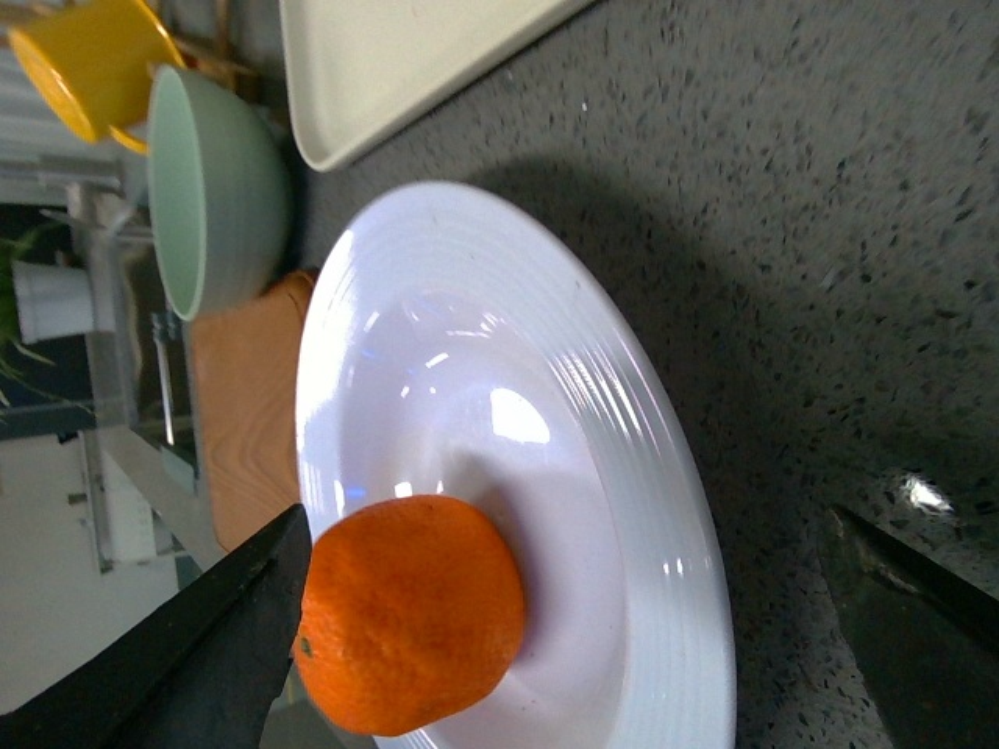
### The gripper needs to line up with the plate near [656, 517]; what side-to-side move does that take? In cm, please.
right 2.2 cm

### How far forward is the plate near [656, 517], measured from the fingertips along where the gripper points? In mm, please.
16 mm

